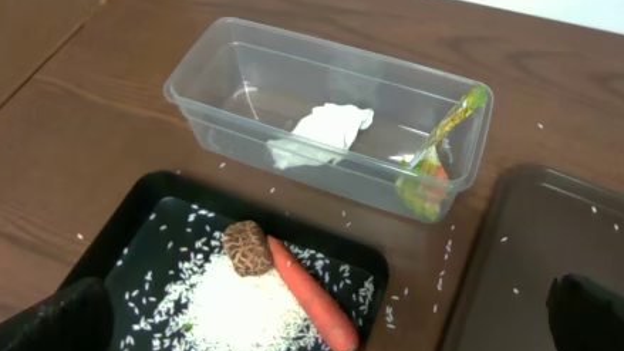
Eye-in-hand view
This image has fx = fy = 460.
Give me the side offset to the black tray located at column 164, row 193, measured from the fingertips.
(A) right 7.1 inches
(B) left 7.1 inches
B
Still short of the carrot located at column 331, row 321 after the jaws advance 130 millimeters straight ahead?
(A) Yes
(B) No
A
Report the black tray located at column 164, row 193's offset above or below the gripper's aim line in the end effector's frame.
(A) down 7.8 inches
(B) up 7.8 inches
A
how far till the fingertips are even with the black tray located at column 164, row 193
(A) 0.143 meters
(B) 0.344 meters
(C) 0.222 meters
B
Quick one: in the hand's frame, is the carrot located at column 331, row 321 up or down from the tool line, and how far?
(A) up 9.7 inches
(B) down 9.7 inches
B
